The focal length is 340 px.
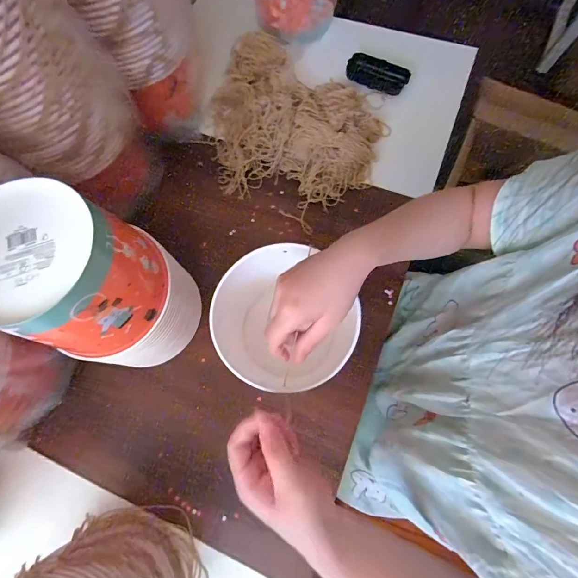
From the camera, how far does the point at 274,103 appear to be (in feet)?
1.78

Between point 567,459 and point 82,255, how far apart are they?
0.37 m

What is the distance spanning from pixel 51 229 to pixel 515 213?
16.39 inches

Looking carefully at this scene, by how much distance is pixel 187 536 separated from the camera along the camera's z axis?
43.9cm

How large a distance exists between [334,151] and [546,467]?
46.0 centimetres

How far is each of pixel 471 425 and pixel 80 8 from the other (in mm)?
574

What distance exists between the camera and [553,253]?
288mm

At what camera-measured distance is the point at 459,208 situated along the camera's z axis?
38.0cm

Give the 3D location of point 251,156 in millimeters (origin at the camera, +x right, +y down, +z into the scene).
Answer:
(-64, -225, 566)

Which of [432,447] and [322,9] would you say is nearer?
[432,447]

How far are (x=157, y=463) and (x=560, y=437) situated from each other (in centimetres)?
44.1

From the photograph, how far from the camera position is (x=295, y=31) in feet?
2.05

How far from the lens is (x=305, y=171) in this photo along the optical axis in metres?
0.55

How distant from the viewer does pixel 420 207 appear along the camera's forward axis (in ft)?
1.25

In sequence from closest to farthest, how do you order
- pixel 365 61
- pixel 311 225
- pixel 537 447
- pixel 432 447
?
pixel 537 447, pixel 432 447, pixel 311 225, pixel 365 61

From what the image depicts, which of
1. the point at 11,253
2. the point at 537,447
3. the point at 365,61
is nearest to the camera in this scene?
the point at 537,447

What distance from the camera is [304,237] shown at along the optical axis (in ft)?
1.81

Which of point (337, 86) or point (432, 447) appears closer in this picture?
point (432, 447)

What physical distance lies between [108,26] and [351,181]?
0.38m

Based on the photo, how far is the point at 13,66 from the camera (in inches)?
11.31

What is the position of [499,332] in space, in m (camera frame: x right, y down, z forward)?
(0.181, 0.036, 0.306)

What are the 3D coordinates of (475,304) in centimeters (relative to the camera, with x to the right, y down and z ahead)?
(19.5, 1.5, 37.1)
